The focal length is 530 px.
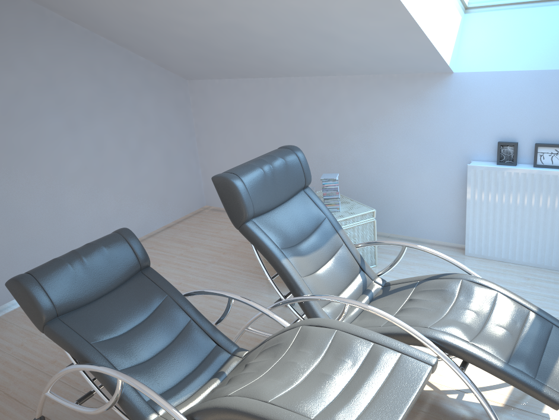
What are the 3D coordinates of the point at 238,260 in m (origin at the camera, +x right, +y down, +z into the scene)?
(-0.37, 0.46, 4.82)

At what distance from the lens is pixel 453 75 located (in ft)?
13.7

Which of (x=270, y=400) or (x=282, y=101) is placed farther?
(x=282, y=101)

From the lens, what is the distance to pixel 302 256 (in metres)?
3.11

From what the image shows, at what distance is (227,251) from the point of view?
5.03 metres

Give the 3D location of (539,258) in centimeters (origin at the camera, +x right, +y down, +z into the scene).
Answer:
(203, 38, 415)

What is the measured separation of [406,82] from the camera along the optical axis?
14.4ft

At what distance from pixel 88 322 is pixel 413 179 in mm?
3042

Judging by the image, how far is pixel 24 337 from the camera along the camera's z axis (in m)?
3.90

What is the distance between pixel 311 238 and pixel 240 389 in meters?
1.33

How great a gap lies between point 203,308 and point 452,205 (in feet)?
7.43

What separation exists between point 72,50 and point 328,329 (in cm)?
357

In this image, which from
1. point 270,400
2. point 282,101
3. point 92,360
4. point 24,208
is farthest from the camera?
point 282,101

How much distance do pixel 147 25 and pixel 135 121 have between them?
3.82 feet

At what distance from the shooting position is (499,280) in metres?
4.05

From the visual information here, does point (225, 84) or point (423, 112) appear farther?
point (225, 84)

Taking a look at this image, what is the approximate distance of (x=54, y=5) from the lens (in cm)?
422

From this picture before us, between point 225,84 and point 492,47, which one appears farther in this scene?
point 225,84

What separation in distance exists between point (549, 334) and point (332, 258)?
124 cm

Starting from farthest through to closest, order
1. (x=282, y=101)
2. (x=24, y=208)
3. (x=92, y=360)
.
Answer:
(x=282, y=101), (x=24, y=208), (x=92, y=360)

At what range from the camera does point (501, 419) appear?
8.91ft

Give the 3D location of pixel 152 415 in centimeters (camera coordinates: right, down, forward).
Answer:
(-59, 95, 241)

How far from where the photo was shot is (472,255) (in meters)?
4.45
